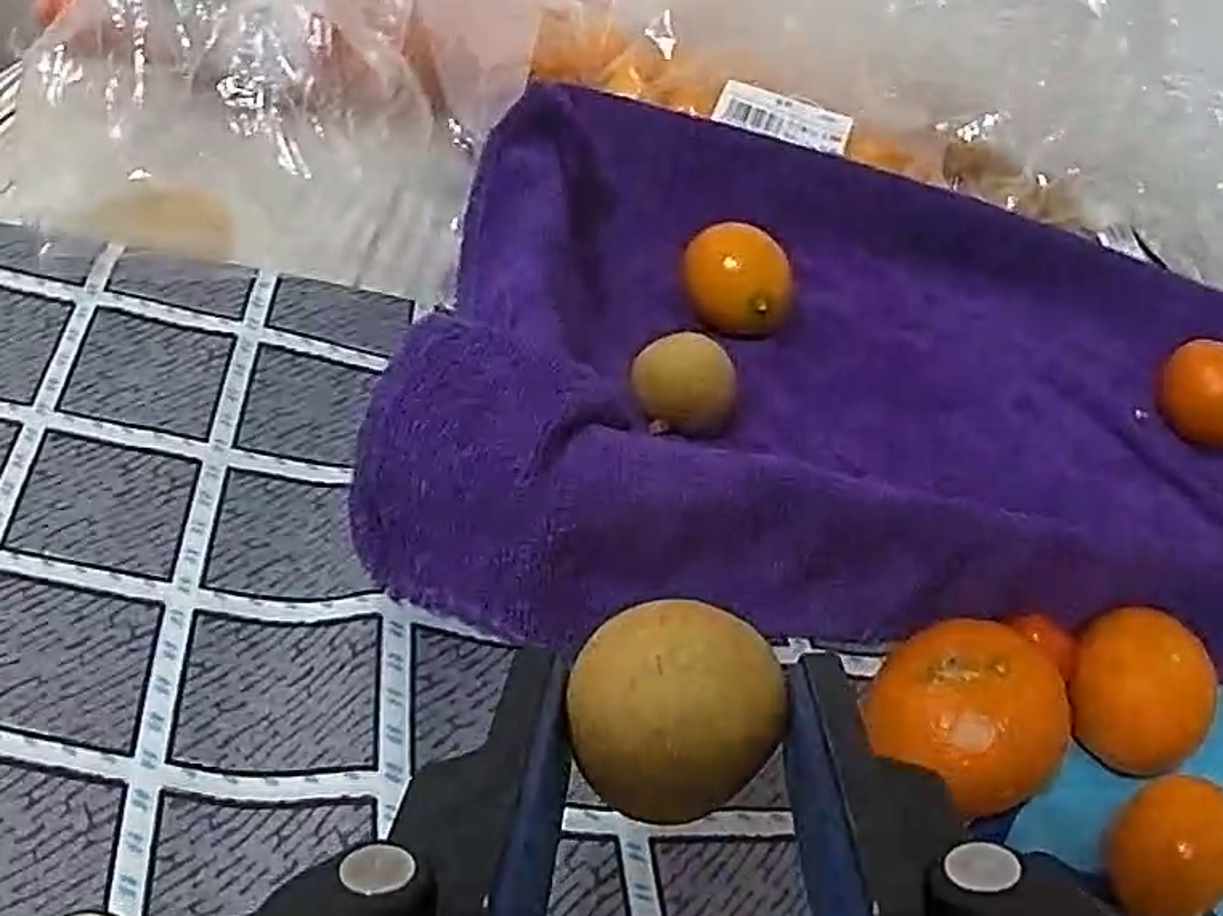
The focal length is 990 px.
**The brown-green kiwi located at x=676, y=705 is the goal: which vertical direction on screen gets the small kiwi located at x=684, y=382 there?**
down

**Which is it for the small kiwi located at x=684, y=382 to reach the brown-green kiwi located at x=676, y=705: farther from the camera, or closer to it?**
closer

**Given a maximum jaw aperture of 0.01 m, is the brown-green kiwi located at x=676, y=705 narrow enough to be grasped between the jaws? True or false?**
false

